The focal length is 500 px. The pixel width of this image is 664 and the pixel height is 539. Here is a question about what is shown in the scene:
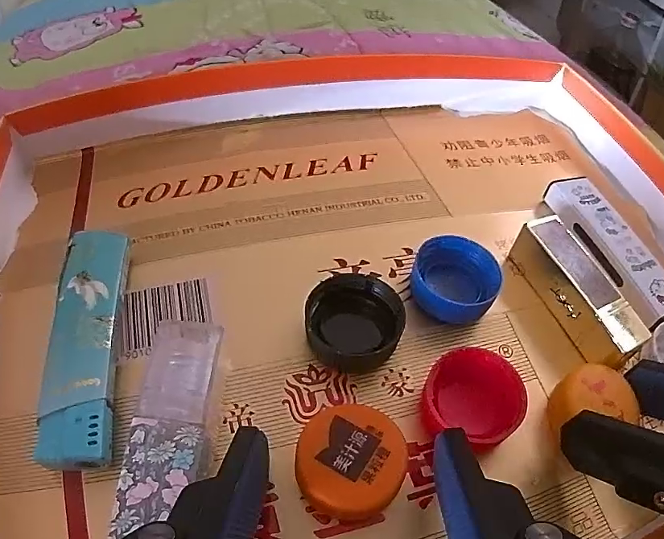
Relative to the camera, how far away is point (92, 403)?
0.408ft

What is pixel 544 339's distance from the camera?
0.531 ft

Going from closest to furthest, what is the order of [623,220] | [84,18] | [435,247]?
[435,247] → [623,220] → [84,18]

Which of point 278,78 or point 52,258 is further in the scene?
point 278,78

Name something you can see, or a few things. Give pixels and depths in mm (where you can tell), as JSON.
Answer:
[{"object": "clear-topped floral tube", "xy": [171, 413]}, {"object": "dark label", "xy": [352, 469], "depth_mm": 117}, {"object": "shallow orange-rimmed box", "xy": [284, 79], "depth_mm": 225}, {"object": "teal box", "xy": [83, 348], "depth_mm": 134}]

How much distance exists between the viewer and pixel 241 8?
35.9 cm

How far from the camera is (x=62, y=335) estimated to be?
0.444 ft

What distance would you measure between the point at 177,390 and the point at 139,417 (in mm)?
12

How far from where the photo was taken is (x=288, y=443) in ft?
0.437

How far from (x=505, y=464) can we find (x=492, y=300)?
5.3 centimetres

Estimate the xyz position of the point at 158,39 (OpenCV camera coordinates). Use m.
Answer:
(-0.126, -0.167, 0.317)

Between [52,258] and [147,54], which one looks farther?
[147,54]

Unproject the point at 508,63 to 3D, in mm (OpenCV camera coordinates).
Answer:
(96, -116, 247)

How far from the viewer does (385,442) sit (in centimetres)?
12.3

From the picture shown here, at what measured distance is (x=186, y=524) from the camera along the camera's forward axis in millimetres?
80

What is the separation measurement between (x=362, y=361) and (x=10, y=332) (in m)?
0.124

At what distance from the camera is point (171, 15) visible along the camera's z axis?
1.152ft

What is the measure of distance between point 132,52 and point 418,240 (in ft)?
0.820
